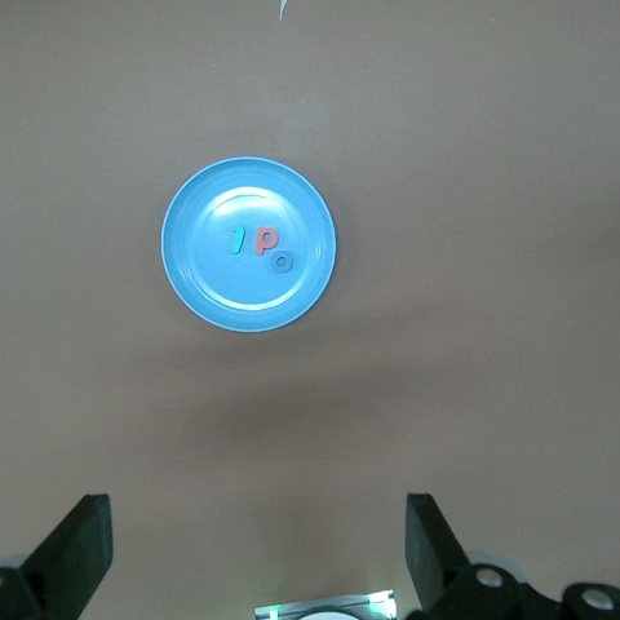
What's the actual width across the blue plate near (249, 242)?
19.6 cm
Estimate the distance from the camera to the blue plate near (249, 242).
58.3 cm
